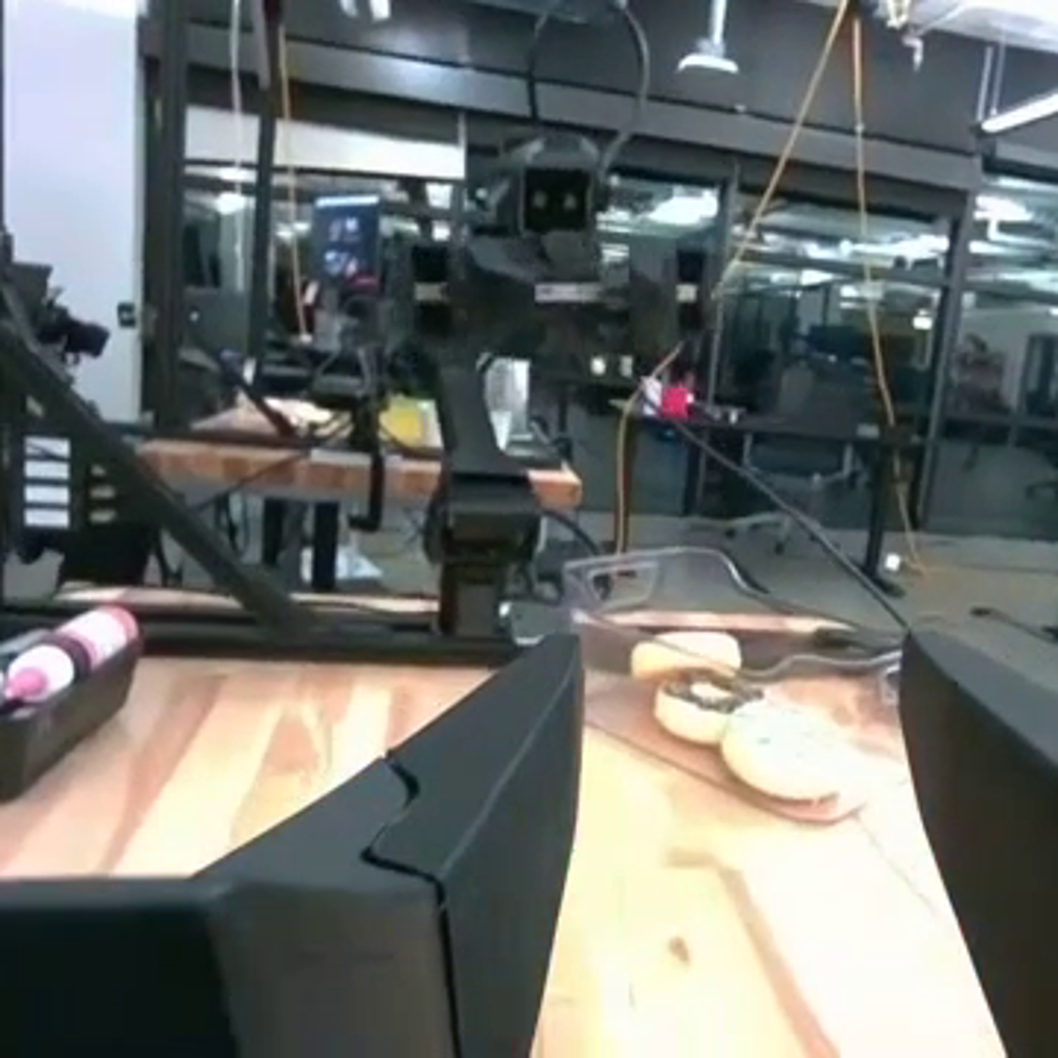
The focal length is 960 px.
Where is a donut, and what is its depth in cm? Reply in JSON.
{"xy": [789, 753], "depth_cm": 59.3}
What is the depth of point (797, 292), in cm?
489.1
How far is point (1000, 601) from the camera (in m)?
4.80
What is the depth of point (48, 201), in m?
3.28
